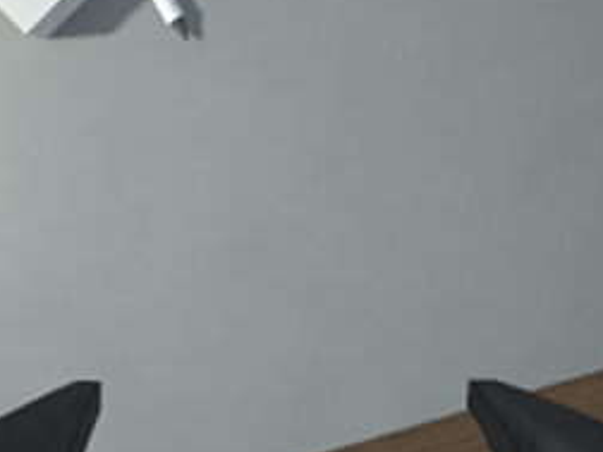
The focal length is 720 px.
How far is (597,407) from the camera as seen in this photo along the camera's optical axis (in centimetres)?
123.3

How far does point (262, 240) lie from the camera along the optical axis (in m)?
0.47

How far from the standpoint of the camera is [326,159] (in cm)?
46.1

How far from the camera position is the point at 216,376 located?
482mm

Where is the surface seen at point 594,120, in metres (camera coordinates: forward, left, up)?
(0.465, -0.184, 0.067)

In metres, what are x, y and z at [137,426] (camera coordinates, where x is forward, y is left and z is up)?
(0.486, 0.109, -0.132)

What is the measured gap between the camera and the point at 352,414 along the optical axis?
0.49 m

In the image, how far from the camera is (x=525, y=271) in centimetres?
47.9

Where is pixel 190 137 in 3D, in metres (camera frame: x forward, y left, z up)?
(0.455, 0.072, 0.057)

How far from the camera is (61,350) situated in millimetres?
475

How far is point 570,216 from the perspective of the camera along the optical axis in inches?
18.68

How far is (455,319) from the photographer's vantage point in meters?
0.48
